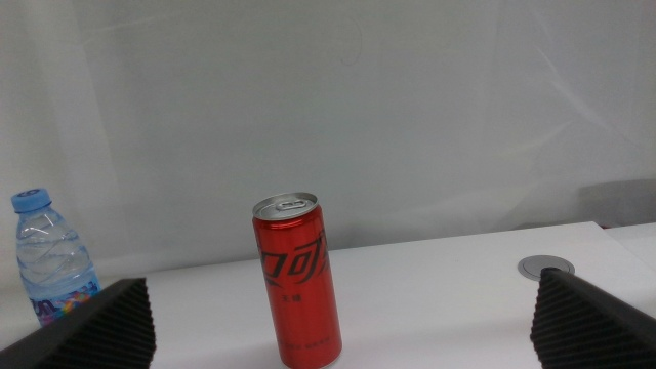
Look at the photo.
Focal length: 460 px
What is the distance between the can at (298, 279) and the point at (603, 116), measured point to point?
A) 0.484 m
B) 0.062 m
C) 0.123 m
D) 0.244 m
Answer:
A)
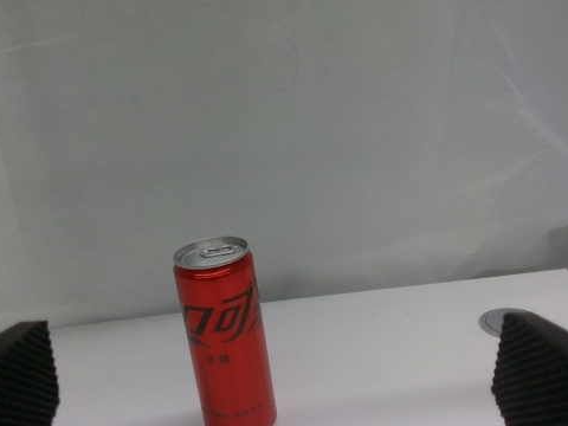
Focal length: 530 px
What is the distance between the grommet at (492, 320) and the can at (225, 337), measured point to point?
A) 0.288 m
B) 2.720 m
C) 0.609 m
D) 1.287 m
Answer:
A)
